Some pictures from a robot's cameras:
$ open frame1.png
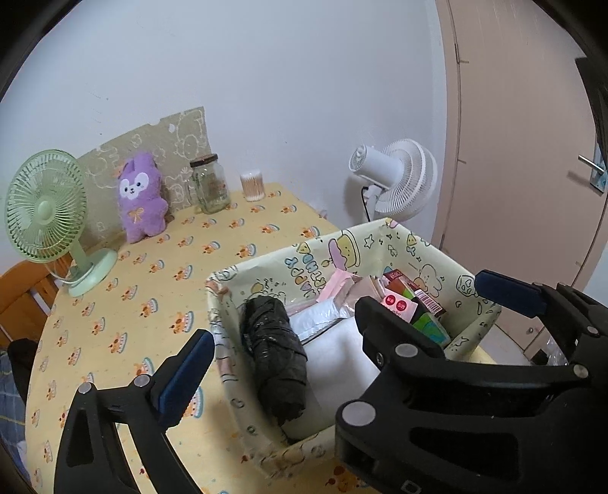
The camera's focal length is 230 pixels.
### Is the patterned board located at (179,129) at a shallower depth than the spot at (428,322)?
No.

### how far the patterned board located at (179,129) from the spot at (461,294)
0.689 m

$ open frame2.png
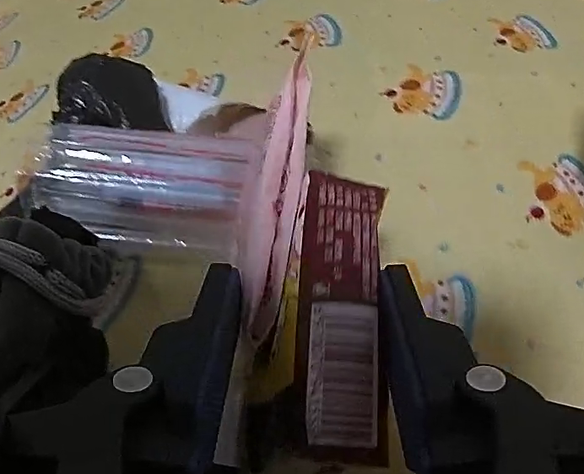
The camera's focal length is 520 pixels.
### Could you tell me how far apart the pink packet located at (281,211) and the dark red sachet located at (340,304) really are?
approx 0.027 m

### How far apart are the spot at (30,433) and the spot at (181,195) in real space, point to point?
roughly 0.112 m

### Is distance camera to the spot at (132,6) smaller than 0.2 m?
No.

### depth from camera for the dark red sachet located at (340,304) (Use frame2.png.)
Somewhere near 0.110 m.

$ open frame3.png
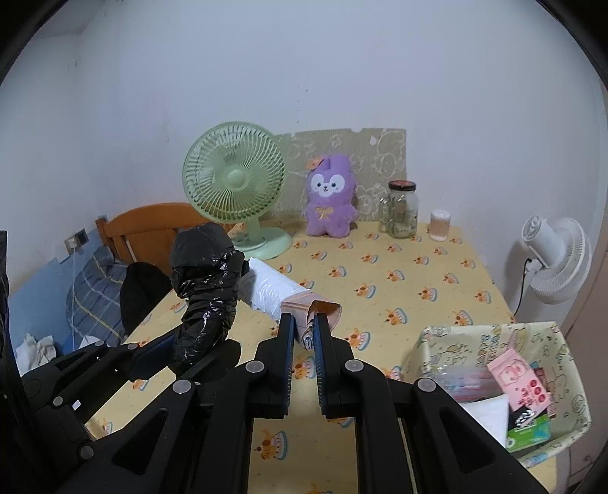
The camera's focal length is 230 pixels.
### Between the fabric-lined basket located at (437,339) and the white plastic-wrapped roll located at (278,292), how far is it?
About 0.164 m, straight-line.

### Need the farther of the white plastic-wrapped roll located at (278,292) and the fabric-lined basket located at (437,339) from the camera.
The farther one is the fabric-lined basket.

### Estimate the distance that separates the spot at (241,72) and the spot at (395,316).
0.755 m or so.

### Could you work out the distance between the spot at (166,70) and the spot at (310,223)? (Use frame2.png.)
Best guess: 0.191 m.

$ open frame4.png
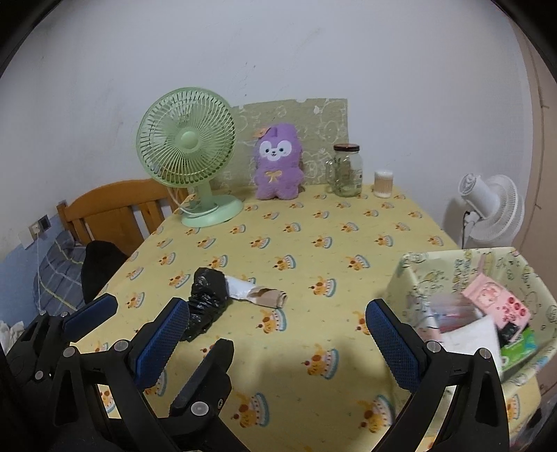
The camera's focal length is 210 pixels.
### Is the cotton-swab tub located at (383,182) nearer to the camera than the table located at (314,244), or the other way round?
The closer one is the table.

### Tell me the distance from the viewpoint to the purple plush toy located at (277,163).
Depth: 0.545 m.

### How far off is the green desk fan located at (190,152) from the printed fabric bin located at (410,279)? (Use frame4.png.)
Somewhere around 0.406 m.

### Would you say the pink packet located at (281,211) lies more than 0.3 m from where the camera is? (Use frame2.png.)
No.

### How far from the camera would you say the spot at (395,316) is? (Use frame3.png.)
The depth is 0.347 m.

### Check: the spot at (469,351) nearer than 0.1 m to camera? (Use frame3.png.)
No.

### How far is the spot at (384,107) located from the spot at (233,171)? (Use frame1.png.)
Close to 0.609 m.

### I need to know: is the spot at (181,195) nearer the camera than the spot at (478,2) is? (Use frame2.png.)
Yes.

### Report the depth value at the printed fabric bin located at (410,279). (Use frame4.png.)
0.148 m or so.

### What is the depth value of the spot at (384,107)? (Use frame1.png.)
Roughly 0.703 m.

